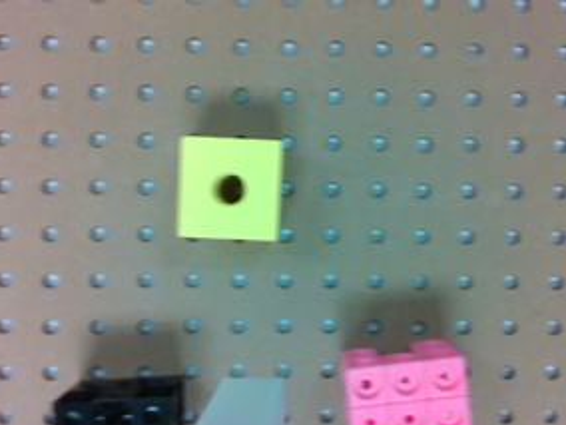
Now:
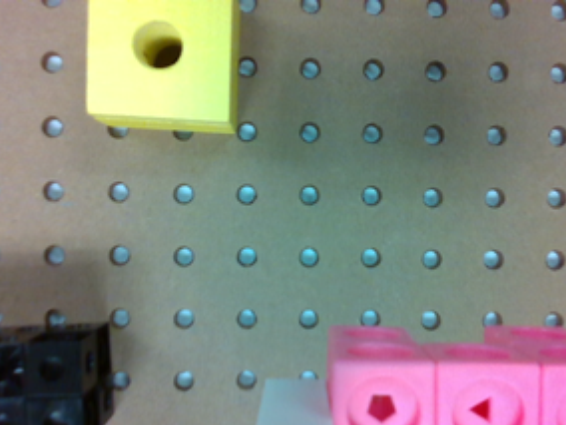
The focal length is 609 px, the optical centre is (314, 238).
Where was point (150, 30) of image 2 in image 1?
[222, 178]
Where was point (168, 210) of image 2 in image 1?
[227, 293]
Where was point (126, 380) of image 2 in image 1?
[194, 416]
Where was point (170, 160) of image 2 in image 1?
[229, 257]
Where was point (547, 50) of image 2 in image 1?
[505, 175]
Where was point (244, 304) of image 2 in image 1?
[280, 360]
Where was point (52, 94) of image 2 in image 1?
[144, 210]
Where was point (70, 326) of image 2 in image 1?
[157, 379]
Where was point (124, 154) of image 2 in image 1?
[196, 253]
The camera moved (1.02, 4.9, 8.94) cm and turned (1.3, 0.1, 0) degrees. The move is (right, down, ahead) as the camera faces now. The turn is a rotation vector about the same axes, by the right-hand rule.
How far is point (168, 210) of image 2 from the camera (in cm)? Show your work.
Same point in image 1: (227, 293)
Lens distortion: small
Without the rotation = (227, 293) rotated by (-1.3, -0.1, 0) degrees = (226, 307)
Parallax in y = 307 − 210 = 97 px
Pixels from centre = 307 − 238 = 69 px
Depth = (focal length × move down − pixels from centre × move ahead) ÷ parallax = (609 × 4.9 − 69 × 8.94) ÷ 97 = (2984.1 − 616.86) ÷ 97 = 2367.24 ÷ 97 = 24.4 cm
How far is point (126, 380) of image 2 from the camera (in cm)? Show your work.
Same point in image 1: (194, 416)
Lens distortion: small
Without the rotation = (194, 416) rotated by (-1.3, -0.1, 0) degrees = (192, 431)
Parallax in x = 192 − 126 = 66 px
Pixels from centre = 192 − 314 = -122 px
Depth = (focal length × move right − pixels from centre × move ahead) ÷ parallax = (609 × 1.02 − (-122) × 8.94) ÷ 66 = (621.18 − (-1090.68)) ÷ 66 = 1711.86 ÷ 66 = 25.9 cm
